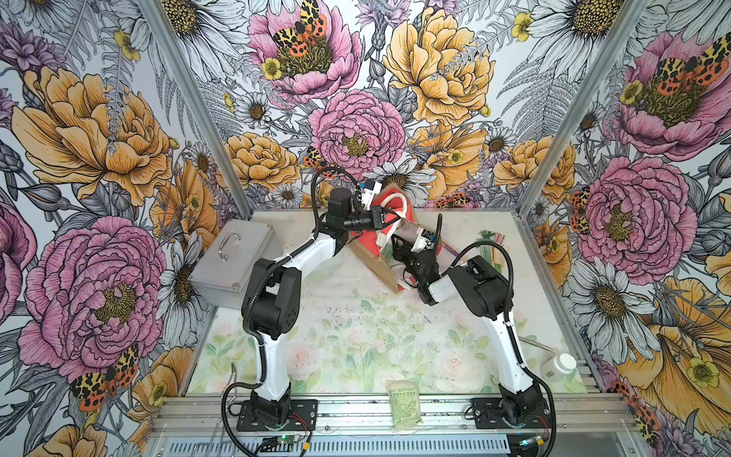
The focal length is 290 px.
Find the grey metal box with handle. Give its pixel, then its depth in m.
(245, 243), 0.924 m
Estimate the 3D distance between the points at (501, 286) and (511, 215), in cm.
69.7
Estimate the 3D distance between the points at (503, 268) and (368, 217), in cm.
56.7
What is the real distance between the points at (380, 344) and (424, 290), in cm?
20.9
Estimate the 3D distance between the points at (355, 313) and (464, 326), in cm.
34.8
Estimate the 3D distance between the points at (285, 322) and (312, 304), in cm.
42.8
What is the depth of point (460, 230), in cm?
116.6
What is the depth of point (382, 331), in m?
0.899
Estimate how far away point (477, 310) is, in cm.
63.3
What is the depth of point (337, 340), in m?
0.882
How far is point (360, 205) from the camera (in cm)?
82.0
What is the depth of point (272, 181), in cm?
116.7
